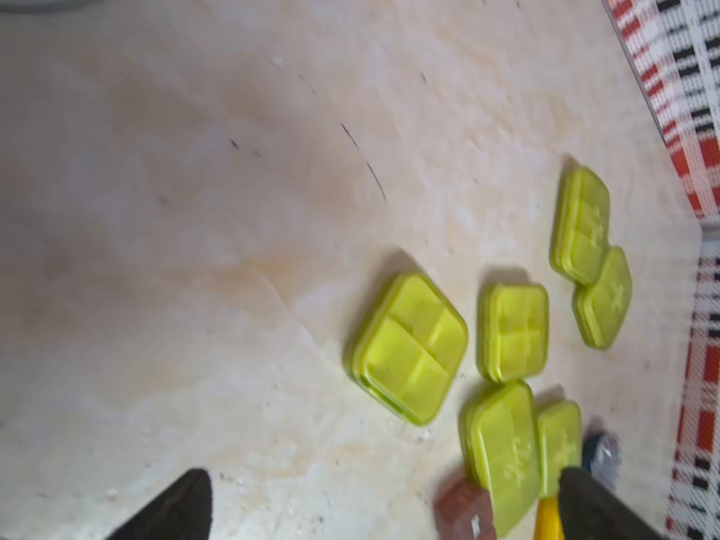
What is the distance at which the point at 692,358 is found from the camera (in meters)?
0.655

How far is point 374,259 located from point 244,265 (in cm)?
7.5

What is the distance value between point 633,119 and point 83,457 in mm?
602

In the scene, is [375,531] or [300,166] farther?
[375,531]

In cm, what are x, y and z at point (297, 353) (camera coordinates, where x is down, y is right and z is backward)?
(4.0, -3.1, -18.4)

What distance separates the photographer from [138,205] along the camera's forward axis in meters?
0.148

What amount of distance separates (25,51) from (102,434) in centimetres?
12.8

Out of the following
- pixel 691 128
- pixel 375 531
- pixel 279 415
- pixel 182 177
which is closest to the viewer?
pixel 182 177

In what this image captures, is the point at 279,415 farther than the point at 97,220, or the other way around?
the point at 279,415

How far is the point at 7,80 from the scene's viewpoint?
129mm

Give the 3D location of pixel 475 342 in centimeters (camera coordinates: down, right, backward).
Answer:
(5.1, 8.7, -26.4)

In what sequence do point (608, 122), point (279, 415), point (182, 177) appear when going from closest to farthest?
point (182, 177) → point (279, 415) → point (608, 122)

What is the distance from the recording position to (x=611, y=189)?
0.407 meters

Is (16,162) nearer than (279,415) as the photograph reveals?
Yes

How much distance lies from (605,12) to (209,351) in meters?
0.518

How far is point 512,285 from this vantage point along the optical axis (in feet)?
0.851

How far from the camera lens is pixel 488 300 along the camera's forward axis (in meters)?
0.255

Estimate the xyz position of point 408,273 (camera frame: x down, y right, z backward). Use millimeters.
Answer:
(2, 29, -207)

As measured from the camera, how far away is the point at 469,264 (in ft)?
0.856

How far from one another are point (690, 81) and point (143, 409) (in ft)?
2.408

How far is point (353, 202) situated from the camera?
0.672ft

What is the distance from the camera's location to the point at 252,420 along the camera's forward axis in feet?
0.563

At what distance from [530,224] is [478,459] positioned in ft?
0.611
